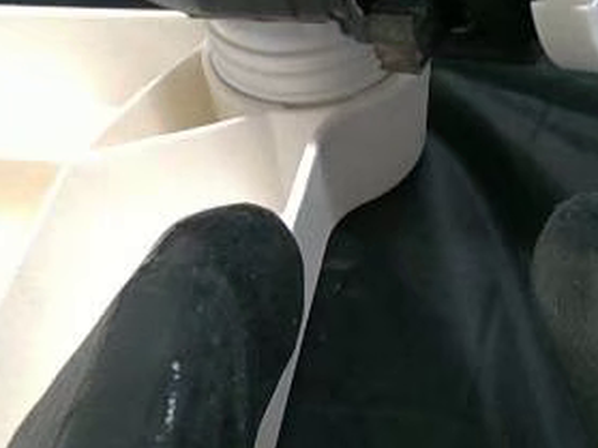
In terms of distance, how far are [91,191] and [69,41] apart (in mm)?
41

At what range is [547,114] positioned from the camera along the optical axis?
0.204 m

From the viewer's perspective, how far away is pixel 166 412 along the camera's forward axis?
0.063 metres

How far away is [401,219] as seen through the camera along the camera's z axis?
18.9 centimetres

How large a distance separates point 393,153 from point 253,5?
5.7 cm

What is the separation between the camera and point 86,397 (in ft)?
0.212

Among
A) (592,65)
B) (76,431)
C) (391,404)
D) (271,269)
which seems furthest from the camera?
(391,404)

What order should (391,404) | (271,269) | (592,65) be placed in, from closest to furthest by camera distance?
(271,269) → (592,65) → (391,404)

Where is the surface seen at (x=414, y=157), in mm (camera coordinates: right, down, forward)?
(26, -15, 196)

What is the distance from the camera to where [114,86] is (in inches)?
7.98

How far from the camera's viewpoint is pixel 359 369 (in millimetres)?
165

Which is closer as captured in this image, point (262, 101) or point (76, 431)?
point (76, 431)

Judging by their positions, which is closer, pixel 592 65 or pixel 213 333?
pixel 213 333

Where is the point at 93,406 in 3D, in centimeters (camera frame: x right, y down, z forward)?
(-1.5, 1.3, 6.3)

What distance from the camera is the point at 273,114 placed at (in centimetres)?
17.8

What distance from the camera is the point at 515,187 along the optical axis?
0.633 feet

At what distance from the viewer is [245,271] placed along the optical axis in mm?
84

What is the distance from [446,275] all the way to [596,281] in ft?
0.316

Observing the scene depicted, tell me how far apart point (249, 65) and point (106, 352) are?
11.2cm

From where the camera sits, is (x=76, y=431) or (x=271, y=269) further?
(x=271, y=269)

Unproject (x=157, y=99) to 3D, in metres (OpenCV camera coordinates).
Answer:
(-0.030, -0.027, 0.188)
